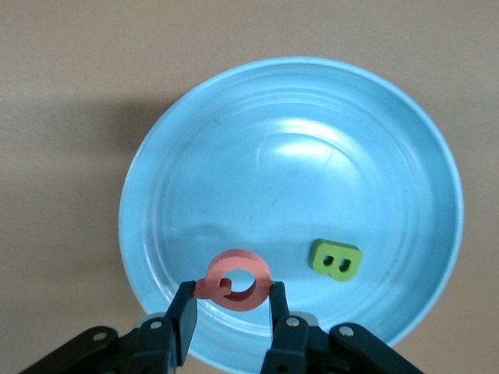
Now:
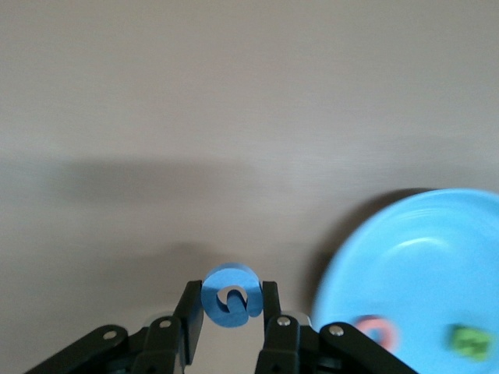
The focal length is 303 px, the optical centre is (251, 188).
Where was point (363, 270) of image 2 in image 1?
[195, 176]
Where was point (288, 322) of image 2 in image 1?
on the gripper
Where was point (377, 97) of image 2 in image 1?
out of view
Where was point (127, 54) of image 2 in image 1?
out of view
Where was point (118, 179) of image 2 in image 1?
out of view
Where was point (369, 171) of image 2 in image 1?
[200, 48]
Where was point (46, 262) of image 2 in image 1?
out of view
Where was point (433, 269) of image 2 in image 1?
[288, 174]
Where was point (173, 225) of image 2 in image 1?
out of view
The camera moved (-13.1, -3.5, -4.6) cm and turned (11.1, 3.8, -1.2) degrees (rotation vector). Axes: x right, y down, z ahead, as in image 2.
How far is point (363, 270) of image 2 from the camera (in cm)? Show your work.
Match in image 1: (195, 176)
Lens distortion: small
Corrected for the turn = (195, 176) rotated by (-11.1, -3.8, 1.2) degrees = (173, 234)
Parallax in x = 173 − 363 = -190 px
Pixels from centre = 173 − 251 = -78 px
Depth = (focal length × move right − pixels from centre × move ahead) ÷ parallax = (303 × (-13.1) − (-78) × (-4.6)) ÷ (-190) = (-3969.3 − 358.8) ÷ (-190) = -4328.1 ÷ (-190) = 22.8 cm
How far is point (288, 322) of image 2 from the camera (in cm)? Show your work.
Match in image 1: it moves with the camera, so can't triangulate
Estimated depth ≈ 11.5 cm
